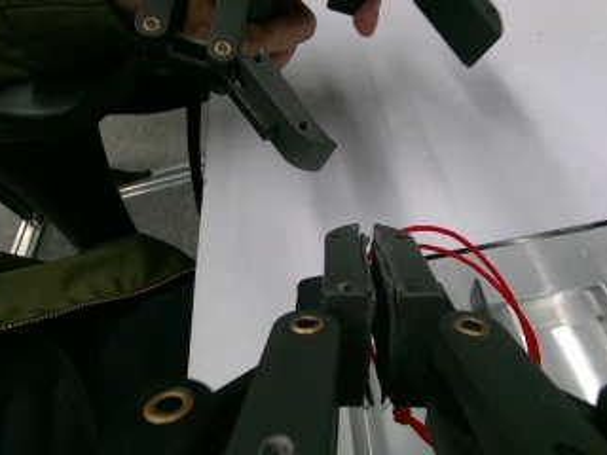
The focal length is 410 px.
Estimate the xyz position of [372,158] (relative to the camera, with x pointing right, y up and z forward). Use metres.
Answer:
(0.038, 0.038, 0.225)

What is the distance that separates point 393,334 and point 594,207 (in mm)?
149

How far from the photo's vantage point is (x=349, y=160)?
229 millimetres

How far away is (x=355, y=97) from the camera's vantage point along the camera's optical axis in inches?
10.19

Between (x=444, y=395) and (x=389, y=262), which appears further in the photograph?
(x=389, y=262)

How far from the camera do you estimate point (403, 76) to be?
0.26m

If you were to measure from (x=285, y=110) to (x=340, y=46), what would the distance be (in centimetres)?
19.4

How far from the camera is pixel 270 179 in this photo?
0.24m

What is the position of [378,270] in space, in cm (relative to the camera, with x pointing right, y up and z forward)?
(1.7, -1.0, 9.2)

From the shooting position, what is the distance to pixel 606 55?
8.77 inches

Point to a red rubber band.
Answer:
(480,272)

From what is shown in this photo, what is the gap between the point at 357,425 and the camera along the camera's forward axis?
148 mm

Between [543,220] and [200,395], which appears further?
[543,220]

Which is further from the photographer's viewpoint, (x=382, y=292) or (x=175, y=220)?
(x=175, y=220)

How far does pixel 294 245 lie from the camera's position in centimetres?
20.5

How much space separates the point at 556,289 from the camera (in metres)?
0.15

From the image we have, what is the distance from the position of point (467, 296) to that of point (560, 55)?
175mm

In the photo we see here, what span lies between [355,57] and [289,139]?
179 millimetres
